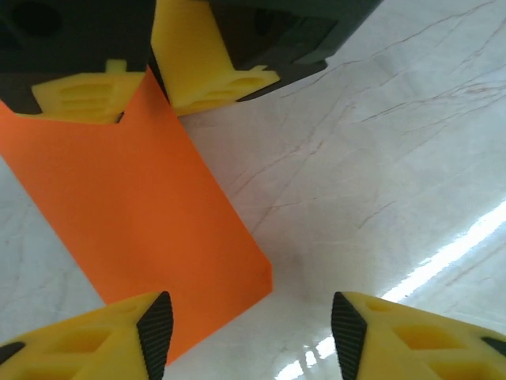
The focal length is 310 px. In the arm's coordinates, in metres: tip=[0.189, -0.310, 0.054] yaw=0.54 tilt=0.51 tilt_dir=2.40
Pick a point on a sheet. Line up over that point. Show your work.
Sheet: pixel (143, 229)
Going straight down, the gripper lands at: (265, 278)
Offset right in the image ≈ -0.053 m
Offset up in the image ≈ 0.020 m
Image right, in the arm's axes = (cos(yaw), sin(yaw)) = (cos(0.54), sin(0.54)) = (0.858, 0.514)
Image up, in the arm's axes = (-sin(yaw), cos(yaw)) = (-0.514, 0.858)
Move = offset right · image right + offset up · image up = -0.053 · (0.858, 0.514) + 0.020 · (-0.514, 0.858) = (-0.056, -0.010) m
Goal = tip + move = (0.189, -0.310) + (-0.056, -0.010) = (0.133, -0.320) m
Distance to move = √((-0.056)² + (-0.010)²) = 0.057 m
Lined up already (within 0.02 m)? 0.057 ≥ 0.02, so no
